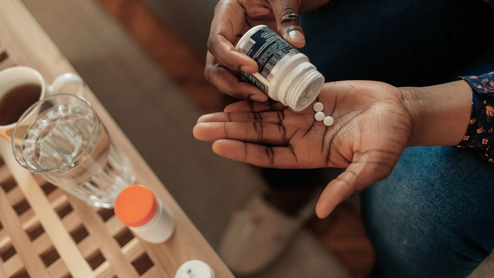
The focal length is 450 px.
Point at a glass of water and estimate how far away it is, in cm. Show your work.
Position in the image: (72, 149)
Endpoints: (24, 112), (120, 190)
Size in the image = sqrt((120 - 24)**2 + (190 - 112)**2) = 124 px
Real size ~ 11.3 cm
Depth = focal length * real size / size in the image = 450 * 11.3 / 124 = 41.0 cm
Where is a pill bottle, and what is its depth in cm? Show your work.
Position in the image: (280, 68)
Endpoints: (245, 33), (312, 100)
Size in the image = sqrt((312 - 245)**2 + (100 - 33)**2) = 95 px
Real size ~ 8.1 cm
Depth = focal length * real size / size in the image = 450 * 8.1 / 95 = 38.4 cm
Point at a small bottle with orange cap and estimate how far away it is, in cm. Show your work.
Position in the image: (144, 214)
Endpoints: (120, 192), (169, 237)
Size in the image = sqrt((169 - 120)**2 + (237 - 192)**2) = 67 px
Real size ~ 5.7 cm
Depth = focal length * real size / size in the image = 450 * 5.7 / 67 = 38.3 cm
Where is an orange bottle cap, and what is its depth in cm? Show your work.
Position in the image: (136, 205)
Endpoints: (118, 217), (153, 194)
Size in the image = sqrt((153 - 118)**2 + (217 - 194)**2) = 42 px
Real size ~ 3.7 cm
Depth = focal length * real size / size in the image = 450 * 3.7 / 42 = 39.6 cm
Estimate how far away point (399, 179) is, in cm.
45.4
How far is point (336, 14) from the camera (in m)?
0.504
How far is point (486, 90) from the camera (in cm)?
40.1
